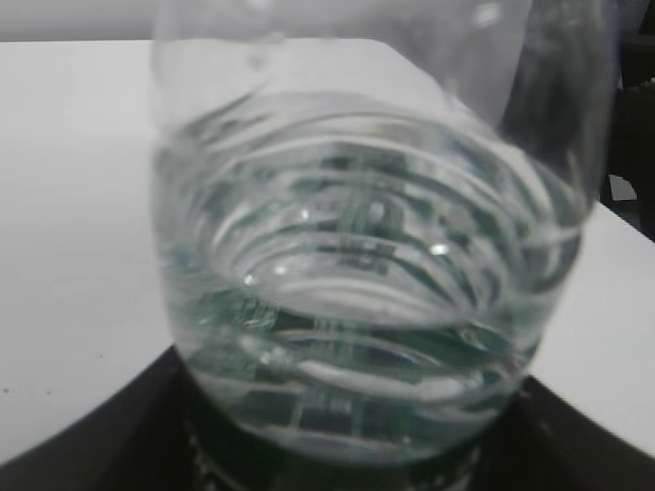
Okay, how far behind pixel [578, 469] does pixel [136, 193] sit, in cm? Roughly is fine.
19
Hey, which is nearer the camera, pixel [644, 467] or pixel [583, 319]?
pixel [644, 467]
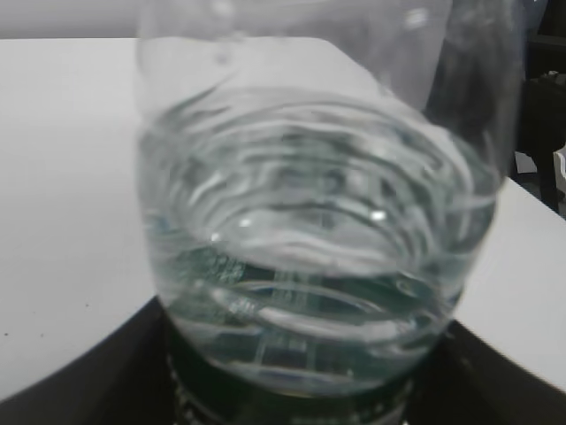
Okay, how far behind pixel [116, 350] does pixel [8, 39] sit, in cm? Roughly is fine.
40
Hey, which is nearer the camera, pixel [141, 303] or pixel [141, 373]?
pixel [141, 373]
